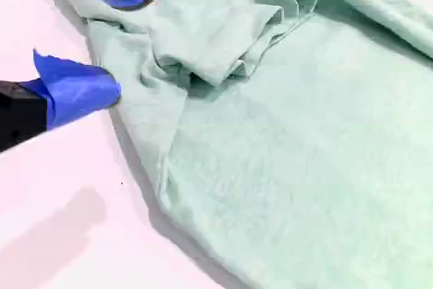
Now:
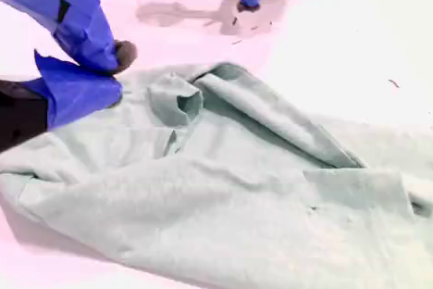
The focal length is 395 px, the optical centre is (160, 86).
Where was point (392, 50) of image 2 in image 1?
out of view
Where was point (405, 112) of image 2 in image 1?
out of view
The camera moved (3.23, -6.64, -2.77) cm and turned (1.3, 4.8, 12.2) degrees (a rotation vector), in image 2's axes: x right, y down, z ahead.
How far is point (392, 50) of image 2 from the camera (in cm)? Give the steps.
Same point in image 1: out of view, so can't triangulate
Estimated depth ≈ 31.0 cm
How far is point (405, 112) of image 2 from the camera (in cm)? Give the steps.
Same point in image 1: out of view, so can't triangulate
Estimated depth ≈ 25.3 cm
